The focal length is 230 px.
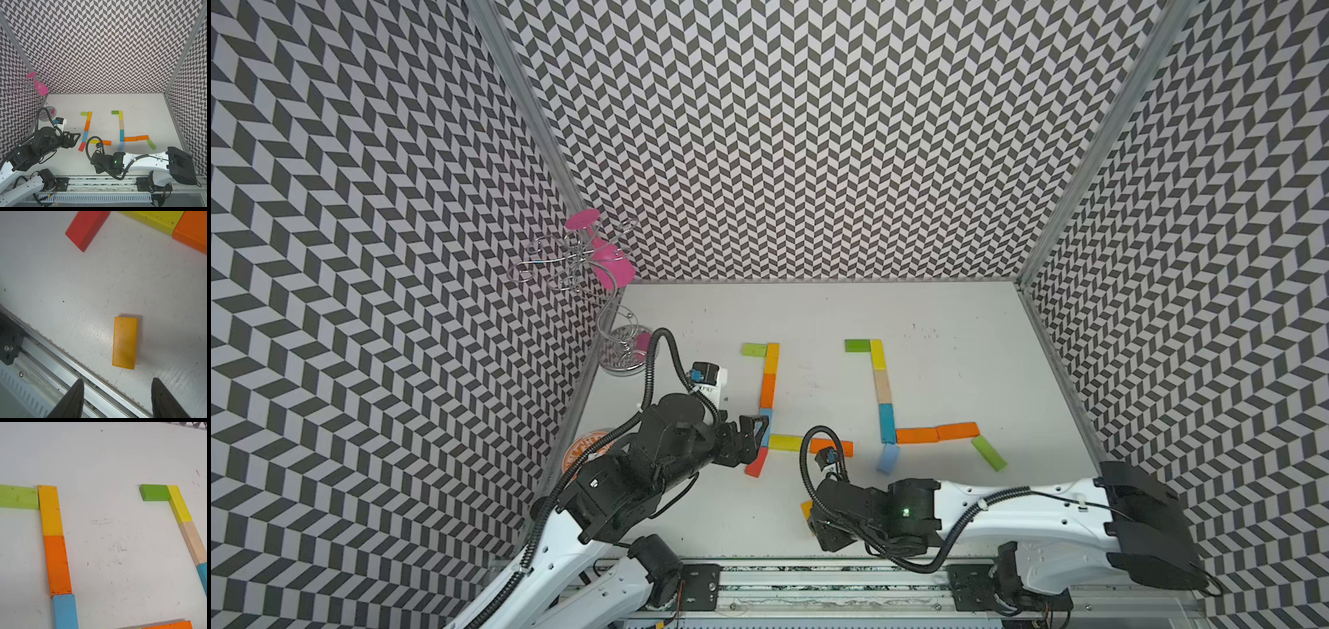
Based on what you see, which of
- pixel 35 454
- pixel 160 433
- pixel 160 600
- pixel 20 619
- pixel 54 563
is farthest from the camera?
pixel 160 433

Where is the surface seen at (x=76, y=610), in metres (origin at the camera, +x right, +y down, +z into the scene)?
(-0.035, 0.111, 0.318)

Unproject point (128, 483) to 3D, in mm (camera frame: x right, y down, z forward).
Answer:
(56, -77, 506)

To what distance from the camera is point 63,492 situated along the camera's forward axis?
445 mm

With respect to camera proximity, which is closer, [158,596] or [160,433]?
[158,596]

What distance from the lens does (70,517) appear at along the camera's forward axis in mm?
418

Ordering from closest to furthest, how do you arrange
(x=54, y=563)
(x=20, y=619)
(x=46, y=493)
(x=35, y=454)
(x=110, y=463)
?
1. (x=20, y=619)
2. (x=54, y=563)
3. (x=46, y=493)
4. (x=35, y=454)
5. (x=110, y=463)

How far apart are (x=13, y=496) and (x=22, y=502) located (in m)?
0.015

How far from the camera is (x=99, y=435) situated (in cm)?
55.8

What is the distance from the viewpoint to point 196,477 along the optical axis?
1.946ft

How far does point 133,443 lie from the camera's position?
58.6 centimetres

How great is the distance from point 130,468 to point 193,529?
18.5cm

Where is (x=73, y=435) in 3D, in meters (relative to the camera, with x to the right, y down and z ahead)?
(-0.055, -0.166, 0.531)

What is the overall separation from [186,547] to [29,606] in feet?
0.998

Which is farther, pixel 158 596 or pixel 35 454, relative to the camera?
pixel 35 454

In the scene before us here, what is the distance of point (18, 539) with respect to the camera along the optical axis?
0.370 meters

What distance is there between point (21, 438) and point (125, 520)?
233 mm

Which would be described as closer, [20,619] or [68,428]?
[20,619]

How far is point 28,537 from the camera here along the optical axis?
37.7 cm

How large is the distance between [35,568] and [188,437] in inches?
21.97

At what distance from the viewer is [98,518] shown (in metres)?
0.433

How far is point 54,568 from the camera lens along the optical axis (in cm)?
34.4

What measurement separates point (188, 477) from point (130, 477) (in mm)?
164
